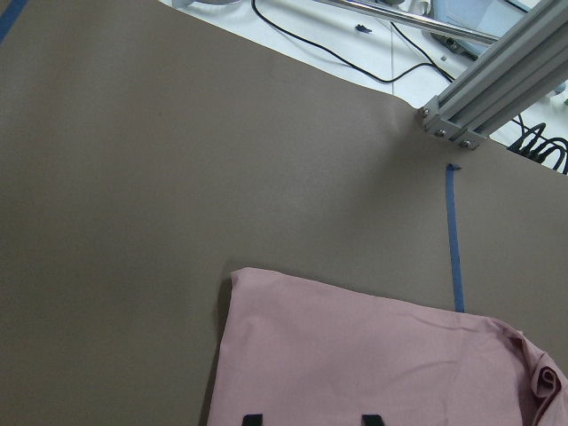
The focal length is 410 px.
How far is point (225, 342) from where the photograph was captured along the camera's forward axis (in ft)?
0.86

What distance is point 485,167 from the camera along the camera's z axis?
0.44 meters

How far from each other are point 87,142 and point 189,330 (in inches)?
5.75

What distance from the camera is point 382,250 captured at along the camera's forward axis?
1.127 ft

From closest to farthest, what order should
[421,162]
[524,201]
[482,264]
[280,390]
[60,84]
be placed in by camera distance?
[280,390] < [60,84] < [482,264] < [421,162] < [524,201]

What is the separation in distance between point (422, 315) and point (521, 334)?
0.348 ft

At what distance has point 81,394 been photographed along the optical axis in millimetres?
223

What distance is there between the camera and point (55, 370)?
223 millimetres

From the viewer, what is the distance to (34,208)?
0.829ft

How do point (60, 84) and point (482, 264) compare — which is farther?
point (482, 264)

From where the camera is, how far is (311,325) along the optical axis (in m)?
0.29

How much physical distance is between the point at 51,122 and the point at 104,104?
38 mm

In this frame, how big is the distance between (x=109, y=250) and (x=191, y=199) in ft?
0.21

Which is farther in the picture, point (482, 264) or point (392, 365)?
point (482, 264)

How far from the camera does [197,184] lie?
0.993ft

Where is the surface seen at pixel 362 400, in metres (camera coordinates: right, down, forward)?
(0.053, 0.127, 0.282)

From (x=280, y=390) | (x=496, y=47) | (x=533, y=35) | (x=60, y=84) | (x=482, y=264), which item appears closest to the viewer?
(x=280, y=390)

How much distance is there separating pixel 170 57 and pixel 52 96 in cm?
9.9

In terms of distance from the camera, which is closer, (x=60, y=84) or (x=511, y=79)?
(x=60, y=84)

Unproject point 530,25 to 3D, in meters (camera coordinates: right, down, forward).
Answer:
(0.195, -0.151, 0.326)

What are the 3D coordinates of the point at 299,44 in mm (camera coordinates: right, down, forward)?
(21, -238, 575)

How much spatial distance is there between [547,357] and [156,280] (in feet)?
1.11

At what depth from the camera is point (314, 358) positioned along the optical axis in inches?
11.05
